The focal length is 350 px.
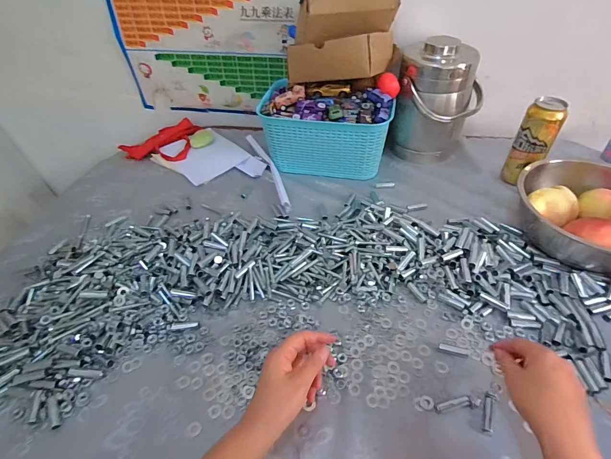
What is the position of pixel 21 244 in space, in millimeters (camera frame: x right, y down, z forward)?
(-552, 29, 675)

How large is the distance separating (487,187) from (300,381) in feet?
1.929

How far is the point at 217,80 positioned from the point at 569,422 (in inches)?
36.37

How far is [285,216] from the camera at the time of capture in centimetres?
68.2

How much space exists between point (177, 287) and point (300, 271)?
0.640ft

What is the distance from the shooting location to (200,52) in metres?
0.834

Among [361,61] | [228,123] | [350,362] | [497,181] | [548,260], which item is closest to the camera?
[350,362]

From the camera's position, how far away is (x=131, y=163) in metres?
0.839

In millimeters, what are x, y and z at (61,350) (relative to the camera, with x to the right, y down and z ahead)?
(-335, 166, 477)

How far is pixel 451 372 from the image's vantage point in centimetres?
45.6

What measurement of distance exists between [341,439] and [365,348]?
0.120 m

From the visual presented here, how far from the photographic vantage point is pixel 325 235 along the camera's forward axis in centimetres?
60.7

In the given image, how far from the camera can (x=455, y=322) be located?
0.507m

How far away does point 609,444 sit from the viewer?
0.394m

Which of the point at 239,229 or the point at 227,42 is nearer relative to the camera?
the point at 239,229

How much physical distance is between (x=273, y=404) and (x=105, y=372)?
0.877 ft

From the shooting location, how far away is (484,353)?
1.542 feet

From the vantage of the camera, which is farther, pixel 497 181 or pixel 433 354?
pixel 497 181

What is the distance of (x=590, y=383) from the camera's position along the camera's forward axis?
0.434m

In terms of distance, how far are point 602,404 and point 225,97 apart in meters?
0.945

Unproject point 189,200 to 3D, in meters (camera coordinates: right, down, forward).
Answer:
(-0.245, -0.060, 0.732)

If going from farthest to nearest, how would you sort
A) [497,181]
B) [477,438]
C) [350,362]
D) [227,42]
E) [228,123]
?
1. [228,123]
2. [227,42]
3. [497,181]
4. [350,362]
5. [477,438]

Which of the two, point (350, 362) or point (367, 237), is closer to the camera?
point (350, 362)
